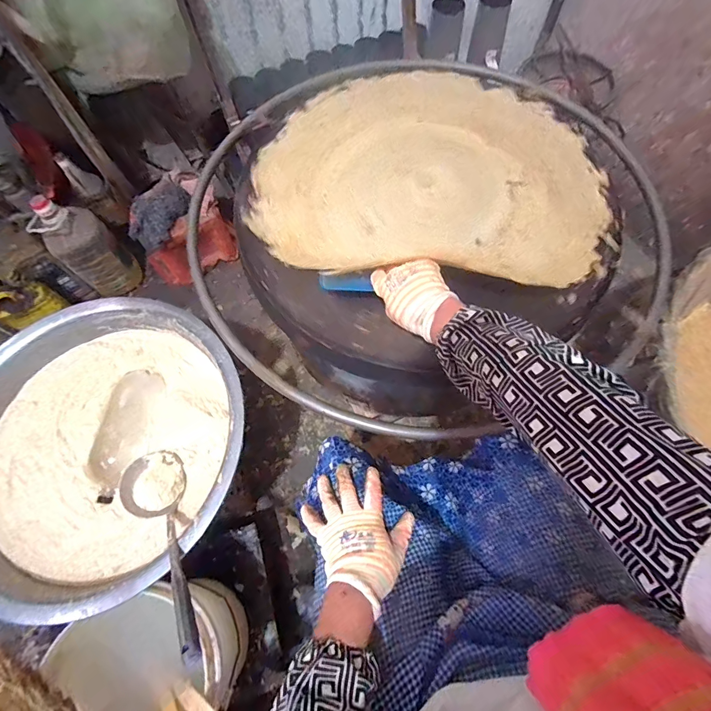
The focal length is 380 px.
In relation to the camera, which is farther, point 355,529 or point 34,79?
point 34,79

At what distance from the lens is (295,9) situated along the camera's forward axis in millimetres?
1283

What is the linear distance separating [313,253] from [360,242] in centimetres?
8.0

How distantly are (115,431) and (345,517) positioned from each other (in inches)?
19.06

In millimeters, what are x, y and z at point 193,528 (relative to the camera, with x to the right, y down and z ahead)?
(-254, 272, 597)

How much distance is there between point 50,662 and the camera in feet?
1.774

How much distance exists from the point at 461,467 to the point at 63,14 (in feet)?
4.073

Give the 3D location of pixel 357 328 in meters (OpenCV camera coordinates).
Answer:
(0.003, -0.040, 0.557)

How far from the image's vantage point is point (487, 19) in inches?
40.29

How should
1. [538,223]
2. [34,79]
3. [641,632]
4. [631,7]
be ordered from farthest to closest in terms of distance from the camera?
[631,7], [34,79], [538,223], [641,632]

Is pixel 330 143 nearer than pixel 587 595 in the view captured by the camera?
No

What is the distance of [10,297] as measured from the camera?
999mm

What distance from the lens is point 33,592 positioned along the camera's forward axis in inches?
23.47

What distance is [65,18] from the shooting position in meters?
0.833

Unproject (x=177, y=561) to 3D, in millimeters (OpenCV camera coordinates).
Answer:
(-259, 301, 554)

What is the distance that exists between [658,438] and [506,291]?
1.158 ft

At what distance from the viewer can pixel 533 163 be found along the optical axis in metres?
0.671

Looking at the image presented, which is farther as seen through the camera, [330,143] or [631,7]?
[631,7]

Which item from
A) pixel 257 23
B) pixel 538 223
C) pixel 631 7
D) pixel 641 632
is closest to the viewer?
pixel 641 632

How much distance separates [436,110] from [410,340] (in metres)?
0.504

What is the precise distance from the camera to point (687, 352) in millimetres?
762

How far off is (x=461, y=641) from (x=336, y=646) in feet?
0.478

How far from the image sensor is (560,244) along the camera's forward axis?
598 mm
